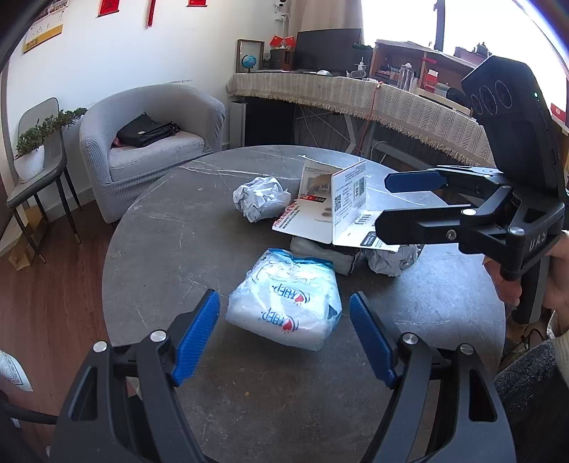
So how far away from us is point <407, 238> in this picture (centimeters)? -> roughly 9.3 cm
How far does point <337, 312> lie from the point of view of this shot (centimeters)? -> roughly 11.0 cm
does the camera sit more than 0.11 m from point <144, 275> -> yes
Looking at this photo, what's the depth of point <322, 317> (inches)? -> roughly 4.1 in
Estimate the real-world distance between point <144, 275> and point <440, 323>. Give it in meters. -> roughly 0.247 m
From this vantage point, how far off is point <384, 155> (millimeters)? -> roughly 1074 mm
